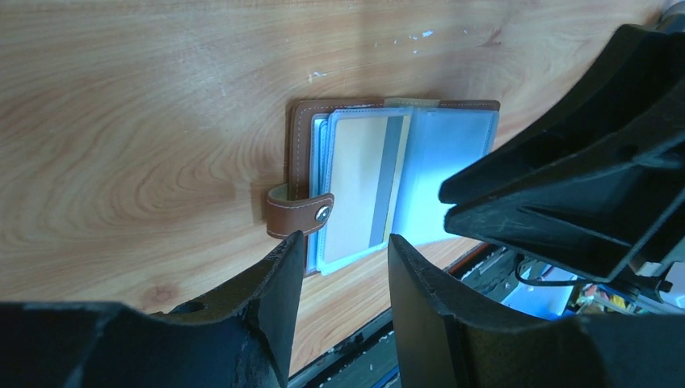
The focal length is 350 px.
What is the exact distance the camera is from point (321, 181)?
182 millimetres

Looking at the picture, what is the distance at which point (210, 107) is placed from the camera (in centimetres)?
14.0

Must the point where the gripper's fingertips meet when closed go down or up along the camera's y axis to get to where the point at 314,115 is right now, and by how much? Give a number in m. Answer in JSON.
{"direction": "up", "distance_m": 0.057}

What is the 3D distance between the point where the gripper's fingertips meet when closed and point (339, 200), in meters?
0.047

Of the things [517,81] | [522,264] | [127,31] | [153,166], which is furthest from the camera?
[522,264]

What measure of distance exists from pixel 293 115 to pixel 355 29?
5.3cm

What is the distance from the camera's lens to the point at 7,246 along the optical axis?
11.5 cm

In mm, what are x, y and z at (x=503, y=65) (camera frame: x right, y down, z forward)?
(120, -102, 270)

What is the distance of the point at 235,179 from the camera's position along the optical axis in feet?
0.523

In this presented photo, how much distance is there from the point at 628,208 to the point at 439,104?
11.1 cm

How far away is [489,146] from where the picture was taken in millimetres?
242

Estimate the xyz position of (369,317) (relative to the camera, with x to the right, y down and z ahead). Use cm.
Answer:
(1.7, 9.7, 28.3)

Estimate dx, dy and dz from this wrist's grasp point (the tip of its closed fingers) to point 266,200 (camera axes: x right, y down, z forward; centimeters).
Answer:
(-3.8, -1.6, 1.9)

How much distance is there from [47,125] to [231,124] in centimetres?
6.1

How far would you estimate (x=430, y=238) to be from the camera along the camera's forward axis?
266 millimetres

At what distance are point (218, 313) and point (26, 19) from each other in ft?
0.341

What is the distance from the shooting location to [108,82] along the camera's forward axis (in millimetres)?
116

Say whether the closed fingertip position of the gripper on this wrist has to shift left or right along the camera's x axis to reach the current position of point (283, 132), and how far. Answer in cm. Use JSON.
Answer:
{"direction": "left", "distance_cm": 3.0}

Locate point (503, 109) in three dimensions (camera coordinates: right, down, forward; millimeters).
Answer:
(132, -75, 296)

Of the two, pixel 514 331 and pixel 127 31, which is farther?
pixel 127 31

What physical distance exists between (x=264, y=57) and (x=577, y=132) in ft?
0.512

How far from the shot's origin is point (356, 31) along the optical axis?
0.172m

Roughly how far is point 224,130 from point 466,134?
0.155 m

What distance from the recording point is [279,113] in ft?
0.529

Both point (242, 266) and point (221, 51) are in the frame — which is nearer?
point (221, 51)

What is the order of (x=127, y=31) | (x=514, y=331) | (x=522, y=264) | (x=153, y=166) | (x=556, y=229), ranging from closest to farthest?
1. (x=514, y=331)
2. (x=127, y=31)
3. (x=153, y=166)
4. (x=556, y=229)
5. (x=522, y=264)

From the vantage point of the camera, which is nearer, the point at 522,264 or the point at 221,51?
the point at 221,51
